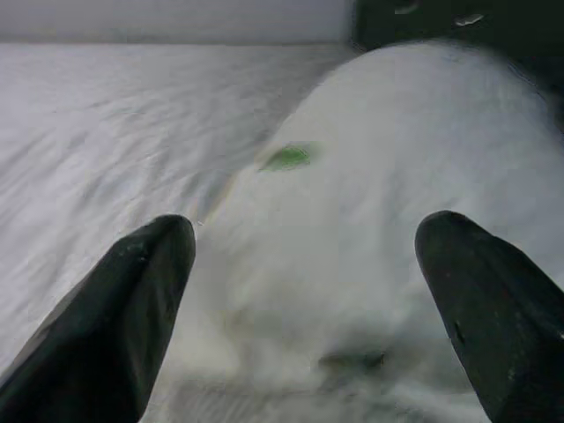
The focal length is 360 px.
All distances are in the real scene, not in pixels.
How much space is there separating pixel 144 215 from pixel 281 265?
0.803 feet

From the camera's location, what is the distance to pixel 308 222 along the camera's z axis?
0.875 ft

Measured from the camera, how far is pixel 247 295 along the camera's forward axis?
28.8 centimetres

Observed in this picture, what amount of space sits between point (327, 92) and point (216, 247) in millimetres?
225

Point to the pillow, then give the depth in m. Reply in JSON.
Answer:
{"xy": [379, 221], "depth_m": 0.250}

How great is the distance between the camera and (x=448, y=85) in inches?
13.88

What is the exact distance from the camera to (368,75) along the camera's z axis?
1.329 feet

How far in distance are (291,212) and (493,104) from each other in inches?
8.47

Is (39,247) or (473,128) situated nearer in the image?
(473,128)

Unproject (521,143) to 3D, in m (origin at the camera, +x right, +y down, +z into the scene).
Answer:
(0.186, -0.054, 0.281)

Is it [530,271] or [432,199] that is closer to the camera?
[530,271]

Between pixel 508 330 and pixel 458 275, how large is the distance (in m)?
0.018

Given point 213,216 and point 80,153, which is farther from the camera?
point 80,153

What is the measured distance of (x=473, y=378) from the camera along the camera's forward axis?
75mm

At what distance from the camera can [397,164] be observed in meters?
0.271

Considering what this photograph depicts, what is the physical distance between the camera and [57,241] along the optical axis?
0.397m

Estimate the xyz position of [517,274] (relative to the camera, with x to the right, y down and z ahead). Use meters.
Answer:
(0.044, 0.012, 0.067)

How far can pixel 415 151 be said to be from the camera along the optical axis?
10.87 inches
